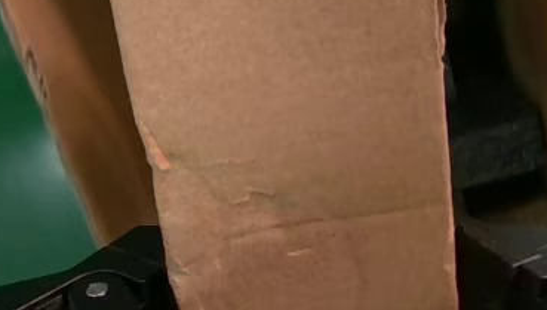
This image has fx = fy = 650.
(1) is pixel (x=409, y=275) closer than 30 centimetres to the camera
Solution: yes
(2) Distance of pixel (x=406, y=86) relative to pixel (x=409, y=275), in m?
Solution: ~0.035 metres
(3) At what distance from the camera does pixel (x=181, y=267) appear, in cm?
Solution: Roughly 11.7 centimetres.
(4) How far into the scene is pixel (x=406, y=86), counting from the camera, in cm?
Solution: About 10.9 centimetres.
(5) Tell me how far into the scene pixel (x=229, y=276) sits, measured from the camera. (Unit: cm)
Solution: Close to 11.8 centimetres.
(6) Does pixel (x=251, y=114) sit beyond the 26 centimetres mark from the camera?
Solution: no
